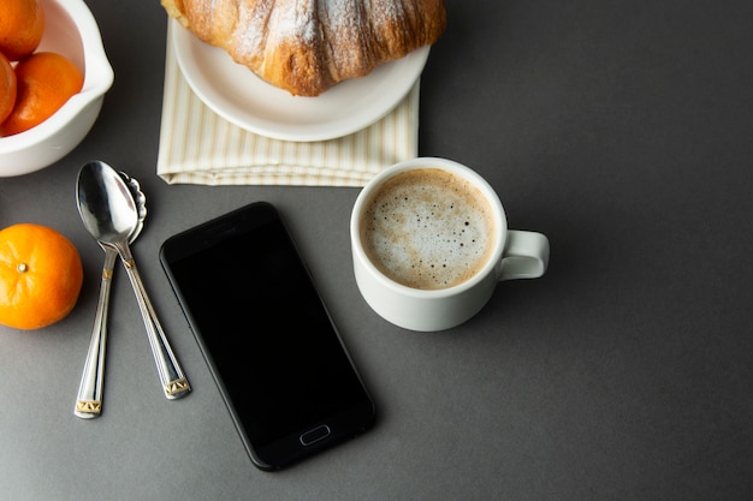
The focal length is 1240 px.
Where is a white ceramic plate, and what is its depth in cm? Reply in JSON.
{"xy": [284, 106], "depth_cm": 72.9}
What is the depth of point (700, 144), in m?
0.75
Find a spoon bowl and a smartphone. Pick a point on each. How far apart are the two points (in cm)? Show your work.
Spoon bowl: at (106, 203), depth ≈ 72.2 cm
Smartphone: at (266, 337), depth ≈ 69.6 cm
Difference across the image ≈ 12.2 cm
Depth difference = 72.2 − 69.6 = 2.6 cm
Total distance = √(difference across the image² + depth difference²) = √(12.2² + 2.6²) = 12.5 cm
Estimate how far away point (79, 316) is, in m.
0.71
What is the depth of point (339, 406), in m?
0.68
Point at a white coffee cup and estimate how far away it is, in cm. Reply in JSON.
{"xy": [456, 294], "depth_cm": 63.6}
